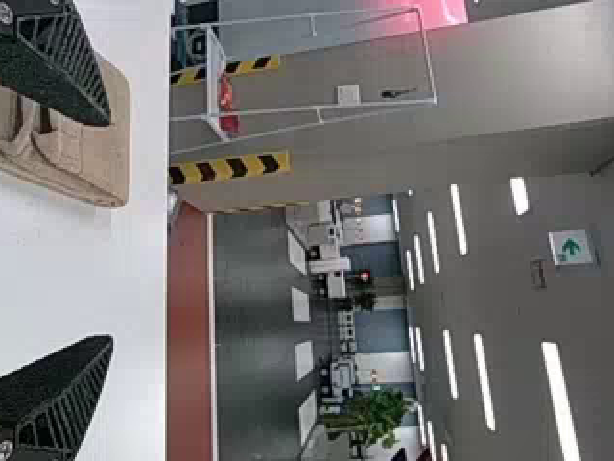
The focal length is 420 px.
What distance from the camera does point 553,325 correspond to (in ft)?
12.090

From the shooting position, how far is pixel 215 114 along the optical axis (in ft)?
6.726

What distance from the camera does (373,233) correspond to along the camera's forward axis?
9738 mm

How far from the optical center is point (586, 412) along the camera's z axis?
3.278 metres

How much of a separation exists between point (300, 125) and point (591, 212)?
2.128 meters

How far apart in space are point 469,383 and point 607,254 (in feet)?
15.198

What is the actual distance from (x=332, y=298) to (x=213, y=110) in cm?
883.5

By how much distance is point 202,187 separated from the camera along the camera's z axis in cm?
258.8

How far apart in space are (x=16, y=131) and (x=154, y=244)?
0.328 m

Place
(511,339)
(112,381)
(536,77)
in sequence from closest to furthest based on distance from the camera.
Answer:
(112,381)
(536,77)
(511,339)

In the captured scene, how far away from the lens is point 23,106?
364 mm

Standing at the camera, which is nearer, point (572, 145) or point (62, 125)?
point (62, 125)

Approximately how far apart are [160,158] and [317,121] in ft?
5.750

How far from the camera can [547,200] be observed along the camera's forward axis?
11.682 ft

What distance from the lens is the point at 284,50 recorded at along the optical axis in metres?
2.480

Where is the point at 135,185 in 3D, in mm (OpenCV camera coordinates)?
(-266, -70, 625)

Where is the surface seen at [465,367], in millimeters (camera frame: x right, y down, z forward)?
(2533, 2214, 6899)

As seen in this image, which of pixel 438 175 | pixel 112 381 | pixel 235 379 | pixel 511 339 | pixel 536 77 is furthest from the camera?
pixel 511 339

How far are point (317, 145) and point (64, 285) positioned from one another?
197.7cm

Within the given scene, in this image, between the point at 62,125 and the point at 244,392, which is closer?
the point at 62,125

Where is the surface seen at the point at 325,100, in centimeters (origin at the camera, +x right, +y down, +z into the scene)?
(9.8, -73.7, 238.0)

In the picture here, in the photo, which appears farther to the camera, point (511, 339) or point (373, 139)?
point (511, 339)

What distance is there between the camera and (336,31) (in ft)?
8.025
